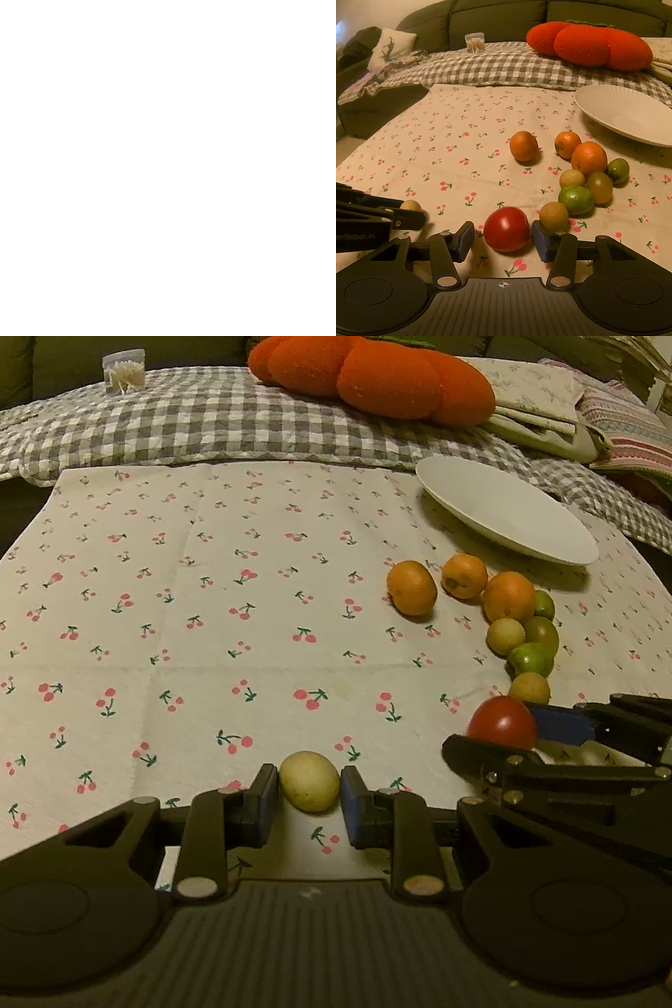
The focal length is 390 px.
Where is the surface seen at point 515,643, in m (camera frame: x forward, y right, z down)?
(0.238, 0.121, -0.020)

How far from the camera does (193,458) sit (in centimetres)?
35.9

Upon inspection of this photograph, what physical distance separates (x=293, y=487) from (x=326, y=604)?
17.5cm

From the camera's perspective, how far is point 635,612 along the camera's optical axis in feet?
1.114

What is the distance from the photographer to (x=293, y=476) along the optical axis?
37.5 cm

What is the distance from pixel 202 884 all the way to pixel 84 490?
42.7 centimetres

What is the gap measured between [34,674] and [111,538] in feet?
0.472

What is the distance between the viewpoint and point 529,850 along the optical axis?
6.6cm

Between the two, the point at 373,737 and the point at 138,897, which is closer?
the point at 138,897

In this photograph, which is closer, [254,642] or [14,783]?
[14,783]

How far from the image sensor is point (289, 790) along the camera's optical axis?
154mm

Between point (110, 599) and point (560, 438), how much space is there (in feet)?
2.468

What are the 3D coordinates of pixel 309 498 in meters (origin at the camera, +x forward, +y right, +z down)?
(0.337, -0.024, -0.164)

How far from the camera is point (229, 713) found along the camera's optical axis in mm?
190

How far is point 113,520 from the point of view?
0.287 m

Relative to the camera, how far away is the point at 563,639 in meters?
0.275

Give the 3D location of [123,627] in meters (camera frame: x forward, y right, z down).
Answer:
(0.213, -0.131, -0.029)

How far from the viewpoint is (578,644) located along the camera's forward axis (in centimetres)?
27.4

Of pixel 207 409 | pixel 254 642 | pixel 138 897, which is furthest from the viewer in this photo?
pixel 207 409

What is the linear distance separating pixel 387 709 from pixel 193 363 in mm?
907

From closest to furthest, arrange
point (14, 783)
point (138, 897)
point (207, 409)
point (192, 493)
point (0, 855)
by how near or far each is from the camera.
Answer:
point (138, 897)
point (0, 855)
point (14, 783)
point (192, 493)
point (207, 409)

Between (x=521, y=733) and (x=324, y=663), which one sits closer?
(x=521, y=733)

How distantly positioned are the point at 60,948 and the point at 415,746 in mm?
179
